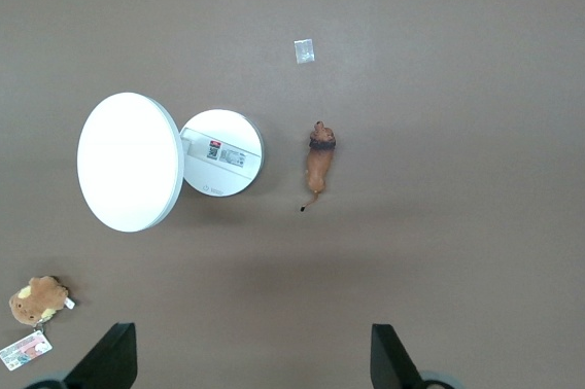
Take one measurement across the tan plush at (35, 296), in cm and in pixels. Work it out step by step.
Physical size ≈ 5.7 cm
Edge pixels: (26, 286), (52, 315)
Apparent size = sqrt((52 - 26)^2 + (315 - 286)^2) = 39 px
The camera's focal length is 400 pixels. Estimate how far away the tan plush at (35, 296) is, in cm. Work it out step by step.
Depth = focal length * physical size / apparent size = 400 * 5.7 / 39 = 58.5 cm
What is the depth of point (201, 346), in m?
0.617
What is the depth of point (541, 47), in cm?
52.1
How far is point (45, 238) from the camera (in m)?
0.607
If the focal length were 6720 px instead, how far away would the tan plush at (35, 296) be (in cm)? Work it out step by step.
Depth = focal length * physical size / apparent size = 6720 * 5.7 / 39 = 982.2 cm
